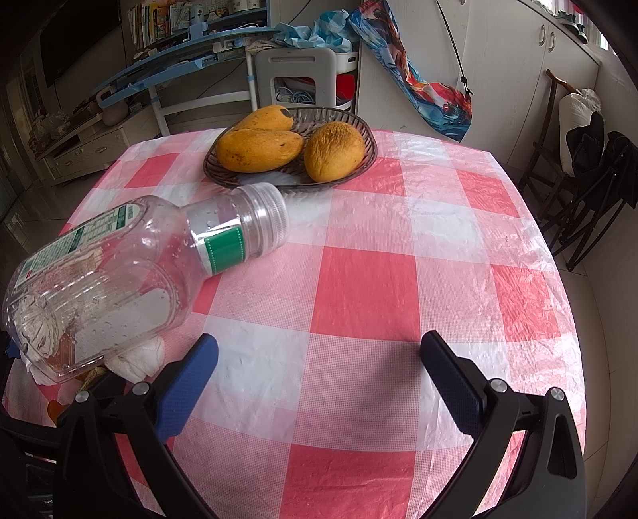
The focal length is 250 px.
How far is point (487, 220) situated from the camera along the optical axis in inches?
5.50

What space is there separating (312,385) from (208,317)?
0.06 m

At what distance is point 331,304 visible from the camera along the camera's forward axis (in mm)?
110

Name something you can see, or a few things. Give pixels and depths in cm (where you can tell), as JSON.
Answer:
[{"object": "dark glass dish", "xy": [359, 120]}, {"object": "pink-and-white checked plastic tablecloth", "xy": [367, 280], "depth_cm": 11.7}]

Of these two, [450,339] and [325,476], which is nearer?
[325,476]

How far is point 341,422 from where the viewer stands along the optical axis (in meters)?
0.08

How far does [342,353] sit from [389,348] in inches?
0.80

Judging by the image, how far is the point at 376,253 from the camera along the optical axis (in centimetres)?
12.6

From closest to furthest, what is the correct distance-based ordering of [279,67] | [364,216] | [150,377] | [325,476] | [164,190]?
[325,476], [150,377], [364,216], [164,190], [279,67]

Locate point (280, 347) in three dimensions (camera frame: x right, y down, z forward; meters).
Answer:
(-0.016, 0.034, 0.098)

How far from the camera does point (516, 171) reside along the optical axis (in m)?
0.89

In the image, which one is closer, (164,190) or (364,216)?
(364,216)

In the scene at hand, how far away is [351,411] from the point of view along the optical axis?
0.08m

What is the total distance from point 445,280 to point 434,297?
0.52 inches

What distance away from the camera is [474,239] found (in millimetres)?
130

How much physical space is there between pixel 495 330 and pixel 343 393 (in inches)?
3.19

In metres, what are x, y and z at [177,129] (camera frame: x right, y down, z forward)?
(-0.876, -0.855, 1.152)

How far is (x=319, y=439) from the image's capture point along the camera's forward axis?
0.249ft
